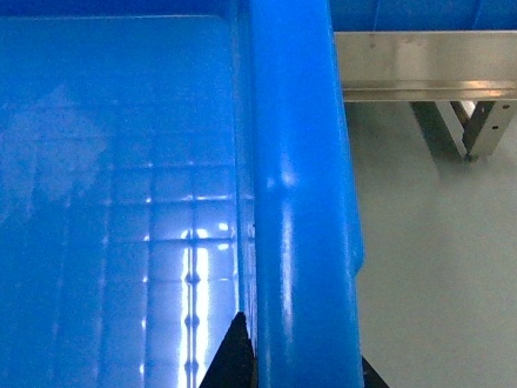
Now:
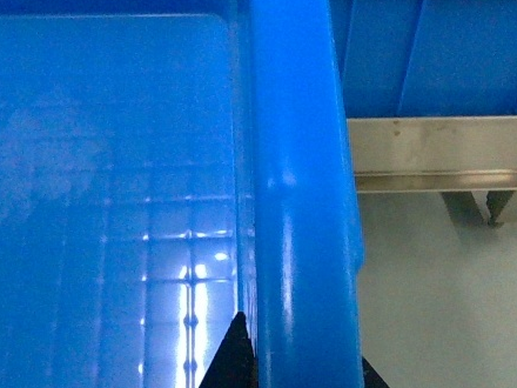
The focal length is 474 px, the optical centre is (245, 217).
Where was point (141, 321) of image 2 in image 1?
moved
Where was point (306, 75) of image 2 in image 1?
moved
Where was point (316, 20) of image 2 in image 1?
moved
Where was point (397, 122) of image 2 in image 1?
[372, 36]
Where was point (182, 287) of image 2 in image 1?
moved
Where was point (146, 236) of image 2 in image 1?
moved
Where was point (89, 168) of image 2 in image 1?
moved
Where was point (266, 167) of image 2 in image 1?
moved
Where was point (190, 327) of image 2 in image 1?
moved
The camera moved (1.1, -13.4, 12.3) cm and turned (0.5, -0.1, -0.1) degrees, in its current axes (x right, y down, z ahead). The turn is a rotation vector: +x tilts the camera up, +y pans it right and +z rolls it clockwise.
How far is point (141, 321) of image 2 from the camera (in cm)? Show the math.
Match in image 1: it moved, so can't triangulate
Estimated depth ≈ 22.4 cm
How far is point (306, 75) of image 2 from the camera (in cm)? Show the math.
Match in image 1: it moved, so can't triangulate
Estimated depth ≈ 8.6 cm
